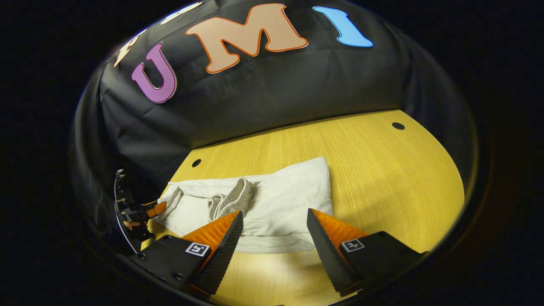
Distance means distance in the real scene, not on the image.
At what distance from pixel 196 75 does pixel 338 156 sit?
0.548m

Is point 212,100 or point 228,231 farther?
point 212,100

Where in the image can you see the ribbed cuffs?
(229,199)

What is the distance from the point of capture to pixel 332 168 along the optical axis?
0.318 metres

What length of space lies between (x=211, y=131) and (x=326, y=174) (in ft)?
1.668

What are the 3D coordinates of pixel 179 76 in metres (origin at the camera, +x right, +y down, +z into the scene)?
(-0.339, -0.332, 0.323)

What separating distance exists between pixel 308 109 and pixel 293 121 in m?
0.081

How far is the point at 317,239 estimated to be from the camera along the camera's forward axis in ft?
0.320

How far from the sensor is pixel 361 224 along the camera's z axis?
0.607ft

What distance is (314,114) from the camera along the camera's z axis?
1.568 ft

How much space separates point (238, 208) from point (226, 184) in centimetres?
15.4

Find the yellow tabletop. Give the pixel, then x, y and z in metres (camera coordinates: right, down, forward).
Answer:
[382, 170], at (0.267, 0.038, 0.251)

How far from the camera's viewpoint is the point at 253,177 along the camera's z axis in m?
0.359

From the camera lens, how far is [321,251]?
0.082 meters

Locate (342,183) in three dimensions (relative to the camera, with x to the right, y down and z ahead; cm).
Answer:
(15.7, 7.0, 27.4)

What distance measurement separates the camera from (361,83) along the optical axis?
35.3 centimetres

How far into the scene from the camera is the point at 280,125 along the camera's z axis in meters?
0.524

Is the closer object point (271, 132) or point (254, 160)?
point (254, 160)
